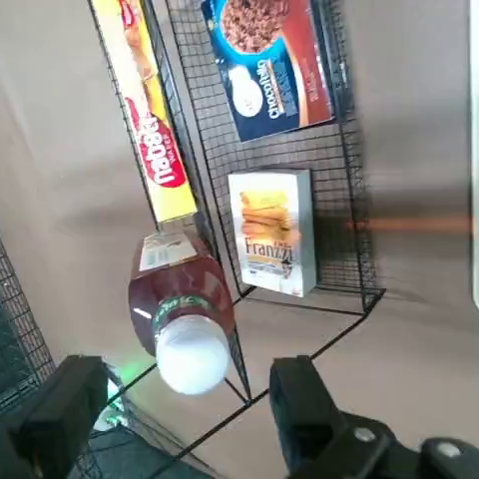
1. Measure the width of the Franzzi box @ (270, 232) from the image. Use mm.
roughly 105 millimeters
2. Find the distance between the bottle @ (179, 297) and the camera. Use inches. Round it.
I'd say 10 inches.
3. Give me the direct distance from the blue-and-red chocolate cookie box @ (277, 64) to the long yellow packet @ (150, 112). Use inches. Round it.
6 inches or so.
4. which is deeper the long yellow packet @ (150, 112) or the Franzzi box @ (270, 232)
My answer is the Franzzi box.
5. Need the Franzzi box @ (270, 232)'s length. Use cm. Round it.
Somewhere around 16 centimeters.
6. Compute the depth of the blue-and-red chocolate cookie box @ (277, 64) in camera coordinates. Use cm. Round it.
Estimated at 38 centimeters.
